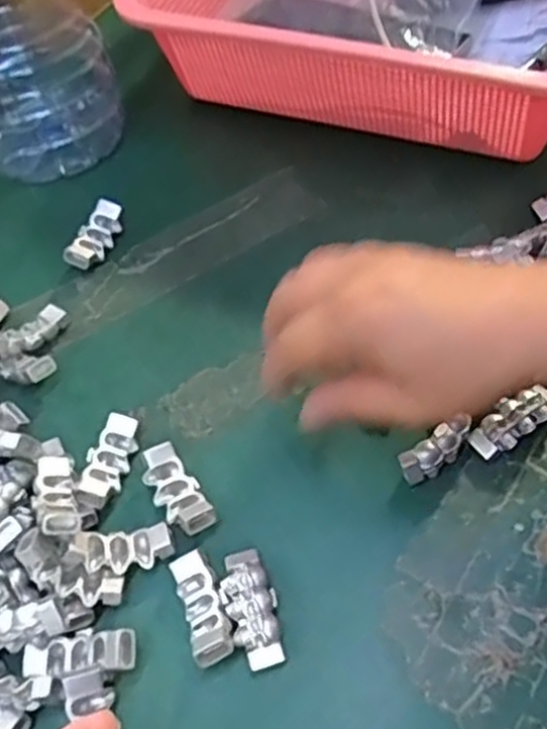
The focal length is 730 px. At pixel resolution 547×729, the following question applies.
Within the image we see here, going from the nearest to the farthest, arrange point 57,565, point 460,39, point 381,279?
point 381,279 < point 57,565 < point 460,39

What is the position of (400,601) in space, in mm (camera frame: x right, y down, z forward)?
(54, 100, 308)

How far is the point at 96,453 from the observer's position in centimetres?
35.4

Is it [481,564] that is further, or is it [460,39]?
[460,39]

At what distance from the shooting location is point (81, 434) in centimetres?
37.0

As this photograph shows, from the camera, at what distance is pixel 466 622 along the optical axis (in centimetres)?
30.1

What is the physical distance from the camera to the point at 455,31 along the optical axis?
1.500ft

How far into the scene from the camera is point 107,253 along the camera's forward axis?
0.440 metres

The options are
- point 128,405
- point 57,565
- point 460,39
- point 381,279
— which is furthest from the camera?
point 460,39

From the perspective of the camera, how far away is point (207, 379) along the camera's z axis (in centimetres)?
38.5

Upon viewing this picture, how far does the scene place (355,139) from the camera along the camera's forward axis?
470 millimetres

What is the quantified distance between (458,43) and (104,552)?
1.225 ft

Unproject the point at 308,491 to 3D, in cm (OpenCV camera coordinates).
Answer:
(1.6, 5.9, 34.1)

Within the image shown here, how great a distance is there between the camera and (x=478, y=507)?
0.330 meters

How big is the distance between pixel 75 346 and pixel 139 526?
0.114 metres

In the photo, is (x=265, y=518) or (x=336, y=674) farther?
(x=265, y=518)

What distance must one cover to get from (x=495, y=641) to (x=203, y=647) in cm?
11.8

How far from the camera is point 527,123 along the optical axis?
0.404 m

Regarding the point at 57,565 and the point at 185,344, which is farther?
the point at 185,344

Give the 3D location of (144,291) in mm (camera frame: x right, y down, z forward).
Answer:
(-73, -42, 420)

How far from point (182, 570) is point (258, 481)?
0.056m

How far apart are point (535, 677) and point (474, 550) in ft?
0.179

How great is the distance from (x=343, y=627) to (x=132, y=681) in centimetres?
8.9
